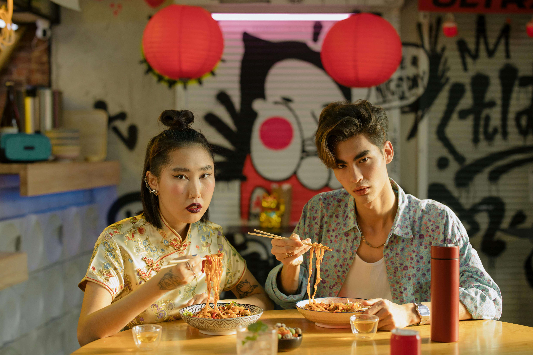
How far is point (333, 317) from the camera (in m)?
1.57
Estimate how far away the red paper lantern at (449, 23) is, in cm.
381.2
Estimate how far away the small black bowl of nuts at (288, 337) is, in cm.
137.8
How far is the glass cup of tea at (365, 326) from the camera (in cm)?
144.5
